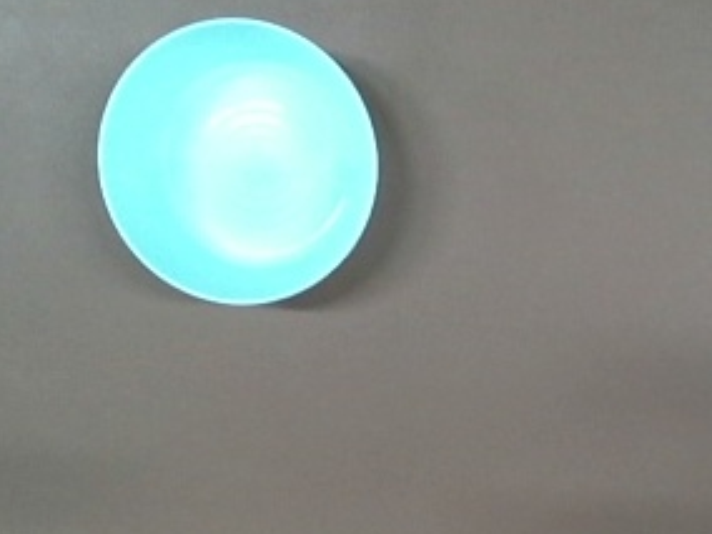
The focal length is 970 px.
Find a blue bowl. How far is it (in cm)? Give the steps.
Pixel: (239, 159)
Opposite edges: (239, 18), (239, 304)
Span in the image = 304 - 18 = 286 px
Physical span ≈ 12.1 cm
Depth = focal length * physical span / span in the image = 970 * 12.1 / 286 = 41.0 cm
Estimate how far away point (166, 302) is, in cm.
46.5
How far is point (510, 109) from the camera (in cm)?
44.6
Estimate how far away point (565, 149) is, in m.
0.45
